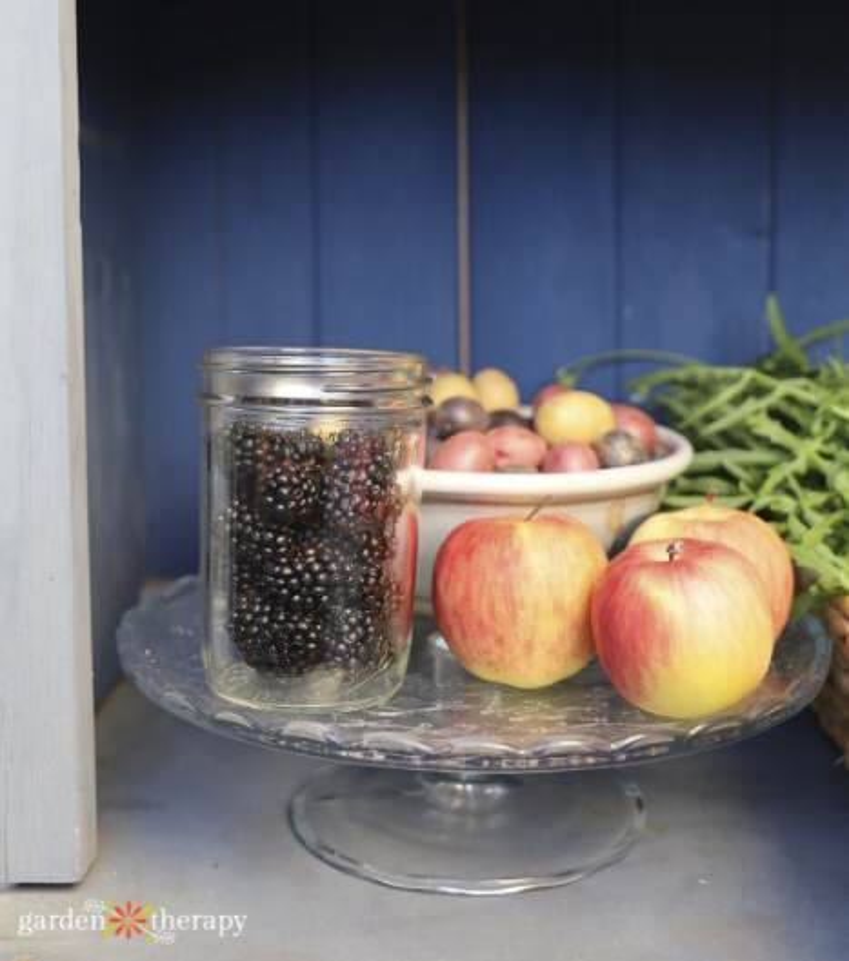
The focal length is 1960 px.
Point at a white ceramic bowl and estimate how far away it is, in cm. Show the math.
Location: (529, 489)
Edge pixels: (420, 525), (686, 467)
Apparent size = √((686 - 420)² + (525 - 467)²) = 272 px
True size ≈ 11.2 cm
Distance from the camera = focal length × true size / apparent size = 1960 × 11.2 / 272 = 80.7 cm
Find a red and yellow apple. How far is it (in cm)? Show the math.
Location: (682, 627)
Edge pixels: (604, 573), (760, 680)
Apparent size = √((760 - 604)² + (680 - 573)²) = 189 px
True size ≈ 6.9 cm
Distance from the camera = focal length × true size / apparent size = 1960 × 6.9 / 189 = 71.6 cm
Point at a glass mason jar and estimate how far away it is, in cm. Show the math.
Location: (308, 522)
Edge pixels: (304, 707), (315, 351)
Apparent size = √((315 - 304)² + (707 - 351)²) = 356 px
True size ≈ 13.4 cm
Distance from the camera = focal length × true size / apparent size = 1960 × 13.4 / 356 = 73.8 cm
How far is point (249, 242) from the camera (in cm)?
99.1
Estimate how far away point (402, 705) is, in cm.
74.6
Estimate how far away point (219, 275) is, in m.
0.994
